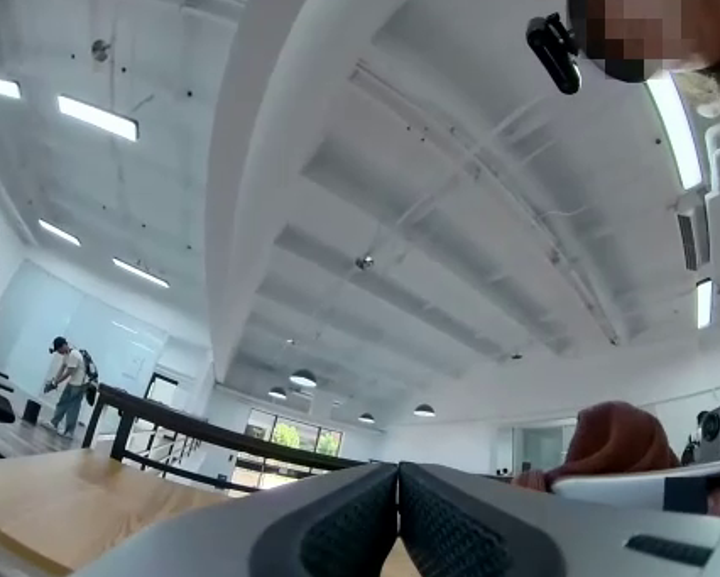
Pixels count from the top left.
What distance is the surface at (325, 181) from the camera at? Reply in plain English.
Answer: The camera's distance to the surface at (325, 181) comes out to 3.06 m.
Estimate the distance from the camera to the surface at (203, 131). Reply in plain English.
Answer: Looking through the camera, the surface at (203, 131) is about 2.82 m away.
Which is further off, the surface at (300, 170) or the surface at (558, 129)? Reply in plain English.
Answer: Depth comparison of the surface at (300, 170) and the surface at (558, 129): the farther is the surface at (300, 170).
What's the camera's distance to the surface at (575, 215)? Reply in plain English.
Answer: The surface at (575, 215) has a depth from the camera of 2.34 m.
